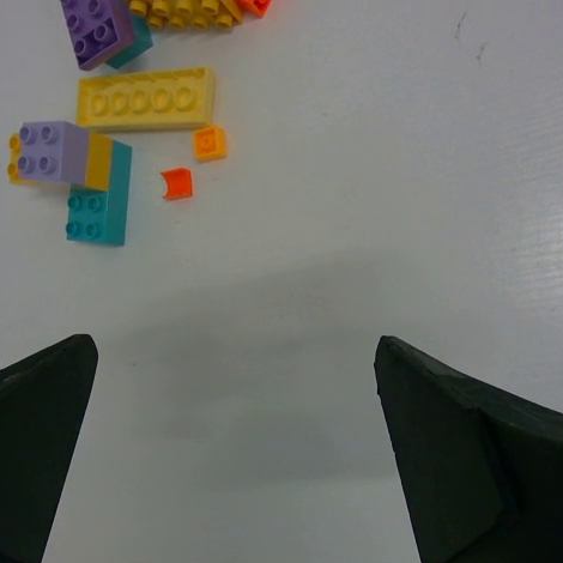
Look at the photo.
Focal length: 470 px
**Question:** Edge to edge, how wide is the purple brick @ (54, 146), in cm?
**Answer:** 3.5 cm

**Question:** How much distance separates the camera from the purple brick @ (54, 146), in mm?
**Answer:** 248 mm

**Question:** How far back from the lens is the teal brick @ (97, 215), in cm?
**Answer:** 28.6 cm

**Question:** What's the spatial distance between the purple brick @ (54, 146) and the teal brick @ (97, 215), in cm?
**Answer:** 5.0 cm

